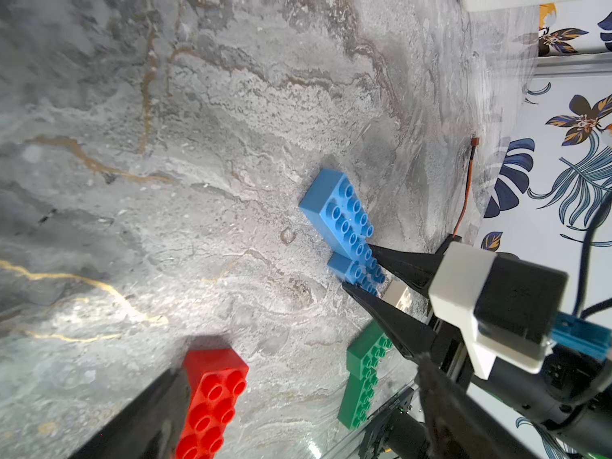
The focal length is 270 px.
<question>Leave the rightmost of the two items and take the other. Which one gets taken, the green brick @ 360,389 or the red lego brick @ 217,370?
[A] the red lego brick
[B] the green brick</question>
<answer>A</answer>
<question>If a sheet slid horizontally across the camera's lens and covered the green brick @ 360,389 before the red lego brick @ 217,370, which side did it come in from, right or left?
[A] left
[B] right</question>
<answer>B</answer>
